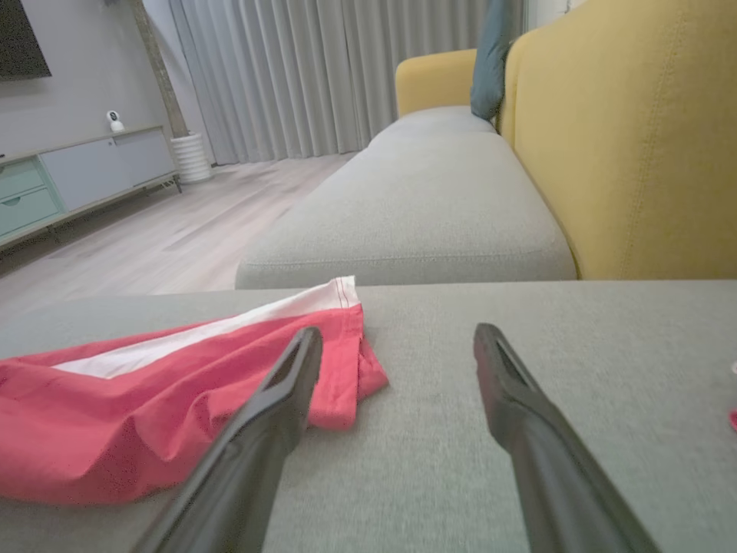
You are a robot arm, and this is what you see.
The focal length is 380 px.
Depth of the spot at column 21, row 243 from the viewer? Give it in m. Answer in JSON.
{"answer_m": 2.378}
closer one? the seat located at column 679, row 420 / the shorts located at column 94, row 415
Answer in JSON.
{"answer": "seat"}
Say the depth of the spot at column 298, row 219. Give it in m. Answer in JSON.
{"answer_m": 0.729}
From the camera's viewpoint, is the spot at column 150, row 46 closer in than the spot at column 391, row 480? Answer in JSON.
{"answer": false}
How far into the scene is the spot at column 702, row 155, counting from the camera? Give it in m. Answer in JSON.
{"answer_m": 0.374}
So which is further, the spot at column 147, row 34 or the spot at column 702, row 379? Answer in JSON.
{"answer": "spot at column 147, row 34"}
